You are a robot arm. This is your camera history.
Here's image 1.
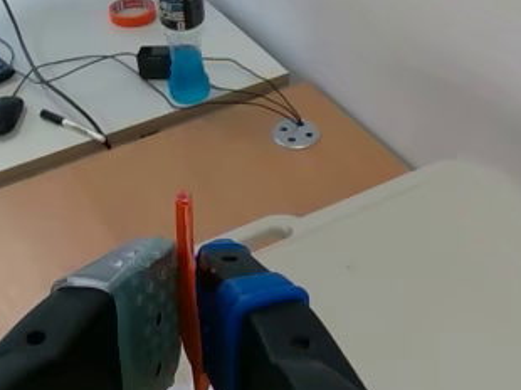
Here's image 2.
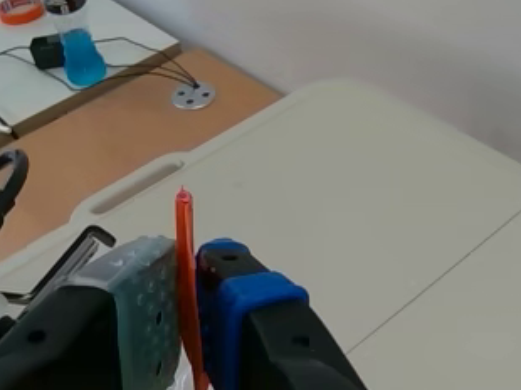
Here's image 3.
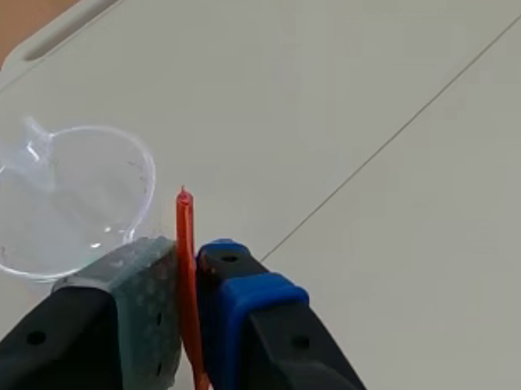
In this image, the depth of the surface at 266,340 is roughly 4 inches.
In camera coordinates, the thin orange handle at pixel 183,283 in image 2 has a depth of 5 inches.
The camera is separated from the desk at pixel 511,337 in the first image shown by 20 inches.
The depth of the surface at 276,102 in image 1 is 45 inches.
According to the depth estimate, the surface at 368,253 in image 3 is 15 inches from the camera.
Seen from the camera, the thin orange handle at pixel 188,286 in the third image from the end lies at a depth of 5 inches.
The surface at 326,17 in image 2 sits 36 inches from the camera.
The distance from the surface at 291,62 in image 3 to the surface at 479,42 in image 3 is 5 inches.
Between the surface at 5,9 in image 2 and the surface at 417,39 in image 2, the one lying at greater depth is the surface at 5,9 in image 2.
